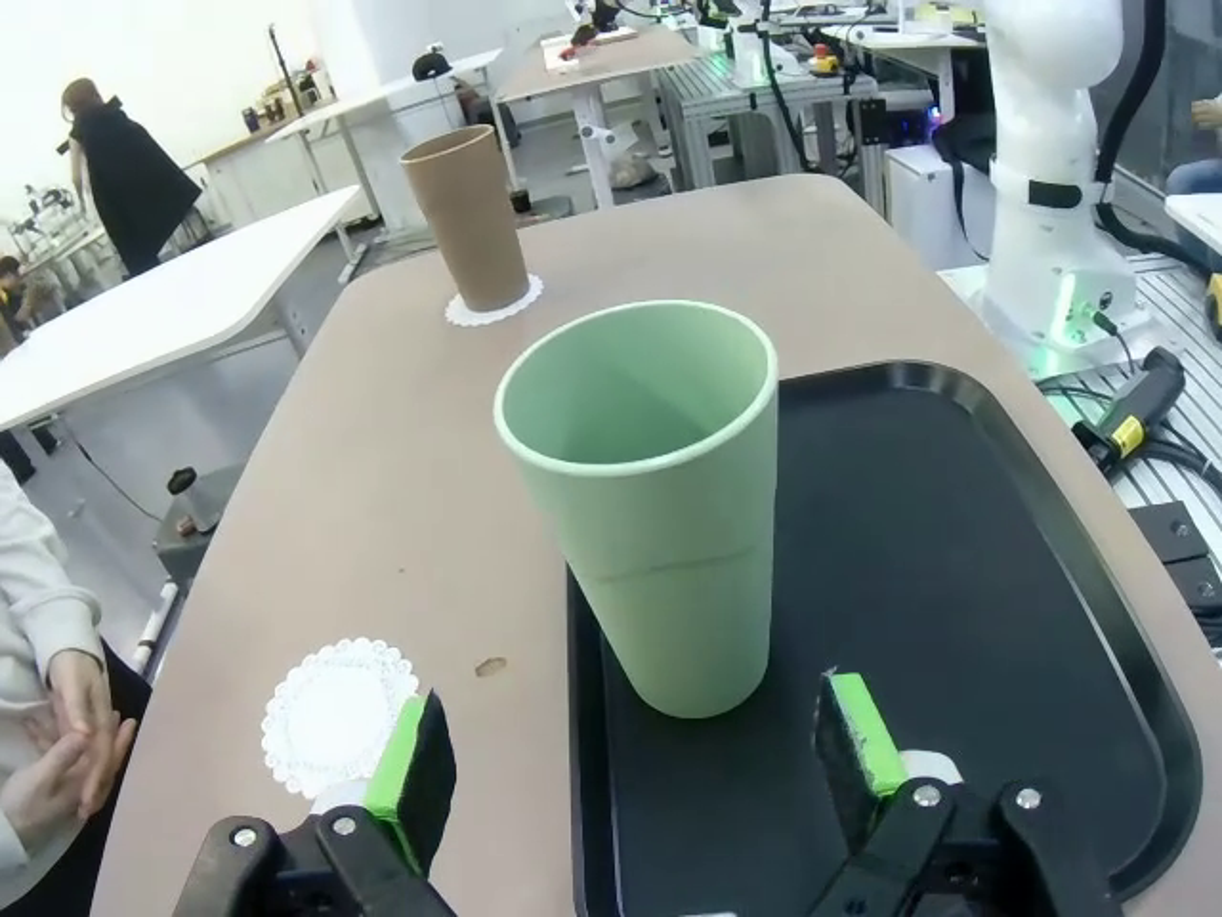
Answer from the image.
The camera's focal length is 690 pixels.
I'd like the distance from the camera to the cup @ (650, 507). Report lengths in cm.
18.4
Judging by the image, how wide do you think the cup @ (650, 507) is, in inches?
2.9
